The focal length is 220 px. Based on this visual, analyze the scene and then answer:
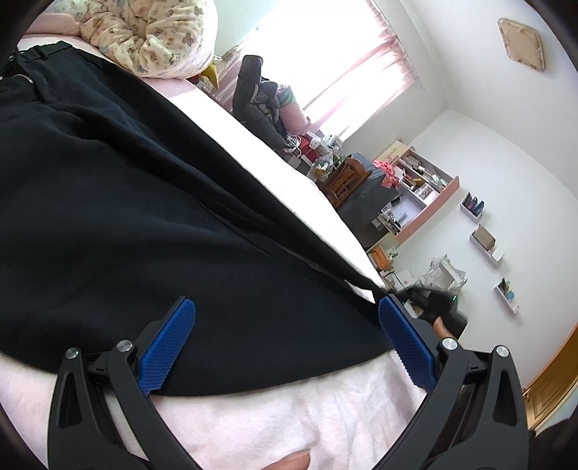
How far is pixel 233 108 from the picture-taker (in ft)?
5.282

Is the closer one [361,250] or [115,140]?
[115,140]

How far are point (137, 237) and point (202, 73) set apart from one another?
6.353 ft

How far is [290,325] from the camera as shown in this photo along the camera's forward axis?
0.204 metres

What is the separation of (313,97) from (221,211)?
2371 millimetres

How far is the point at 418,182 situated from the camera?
8.216ft

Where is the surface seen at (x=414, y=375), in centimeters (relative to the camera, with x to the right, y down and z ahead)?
(5.0, 5.5, 6.5)

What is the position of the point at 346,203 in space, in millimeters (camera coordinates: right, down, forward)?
(559, -311, 2052)

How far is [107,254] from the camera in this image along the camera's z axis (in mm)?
100

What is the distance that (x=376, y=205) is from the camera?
208.0cm

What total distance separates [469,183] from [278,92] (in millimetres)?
2552

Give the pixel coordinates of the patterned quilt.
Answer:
(152, 36)

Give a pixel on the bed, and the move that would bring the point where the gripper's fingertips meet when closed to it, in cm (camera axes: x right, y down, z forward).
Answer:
(289, 416), offset (0.1, 9.0, -1.4)

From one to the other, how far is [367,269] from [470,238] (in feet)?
6.822

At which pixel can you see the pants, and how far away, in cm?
[145,217], 14.4 cm

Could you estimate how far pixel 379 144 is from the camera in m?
2.872

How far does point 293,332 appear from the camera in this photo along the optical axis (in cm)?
19.9

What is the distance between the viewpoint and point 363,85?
215.4 centimetres

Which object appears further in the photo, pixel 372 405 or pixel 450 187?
pixel 450 187

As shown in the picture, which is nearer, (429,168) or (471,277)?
(471,277)
